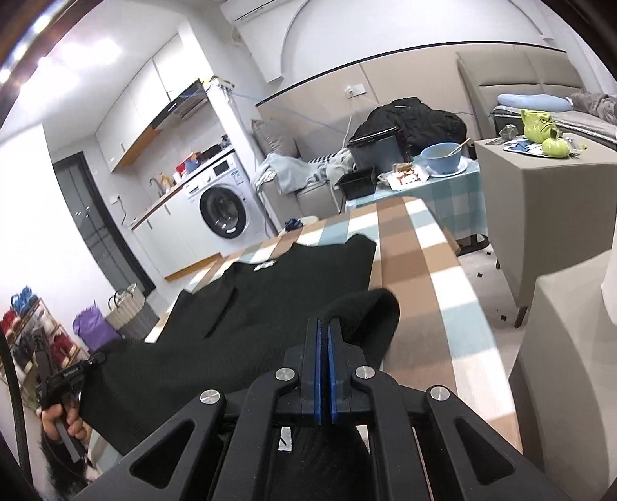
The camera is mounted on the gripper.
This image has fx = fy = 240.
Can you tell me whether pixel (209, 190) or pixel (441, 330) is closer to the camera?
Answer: Pixel (441, 330)
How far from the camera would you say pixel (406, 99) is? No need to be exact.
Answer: 1.8 metres
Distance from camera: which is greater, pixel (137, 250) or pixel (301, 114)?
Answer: Pixel (137, 250)
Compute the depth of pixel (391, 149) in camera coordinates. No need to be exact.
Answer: 1.1 metres
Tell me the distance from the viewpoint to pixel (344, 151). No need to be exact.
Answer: 1.7 metres
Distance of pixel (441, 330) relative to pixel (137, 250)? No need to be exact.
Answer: 3.8 metres
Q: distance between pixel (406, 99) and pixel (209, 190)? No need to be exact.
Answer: 2.1 metres
